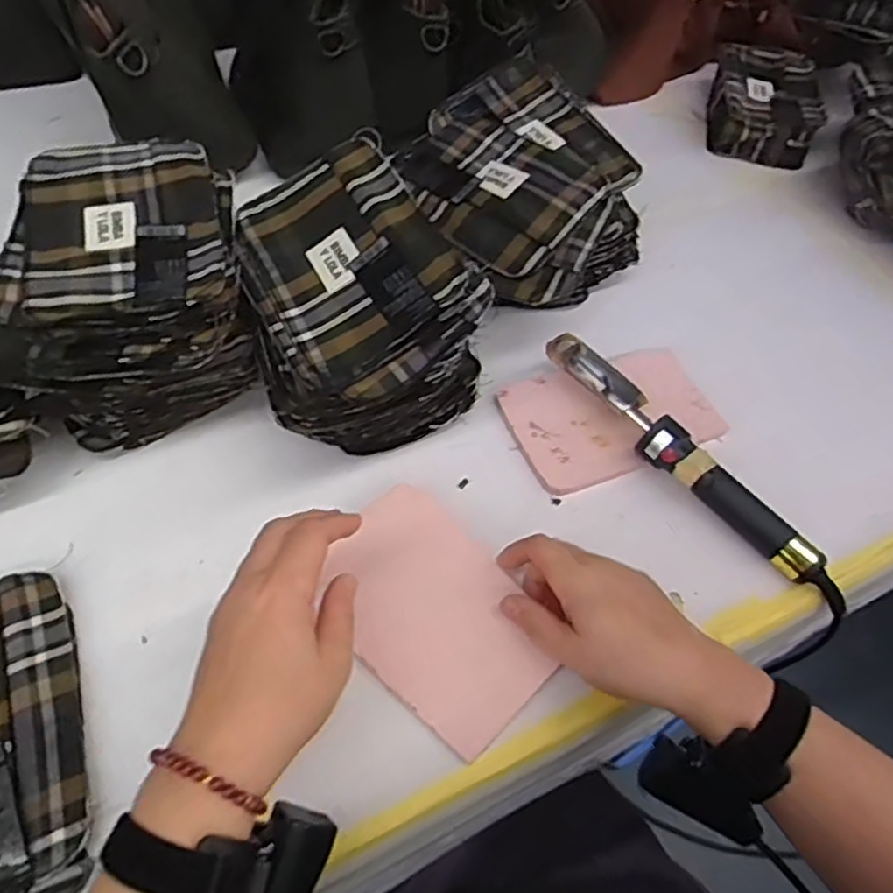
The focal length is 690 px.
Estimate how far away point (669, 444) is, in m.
0.544
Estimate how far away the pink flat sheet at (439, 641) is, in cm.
48.0
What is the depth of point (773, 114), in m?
0.888
